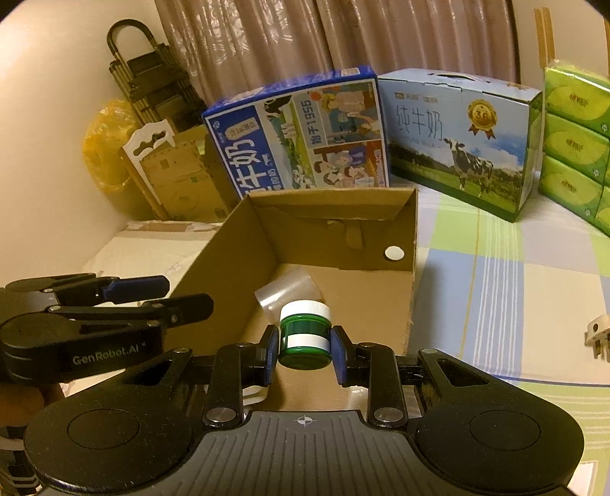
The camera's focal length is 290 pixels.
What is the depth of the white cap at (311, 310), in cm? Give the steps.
Physical size: about 2.5 cm
Opposite edges: (281, 310), (330, 311)
Size in pixels = sqrt((330 - 281)^2 + (311 - 310)^2) = 49 px
Distance from the camera = focal length * physical size / size in pixels = 290 * 2.5 / 49 = 14.8 cm
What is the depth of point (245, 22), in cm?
108.4
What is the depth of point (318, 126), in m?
0.401
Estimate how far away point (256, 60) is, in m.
1.250
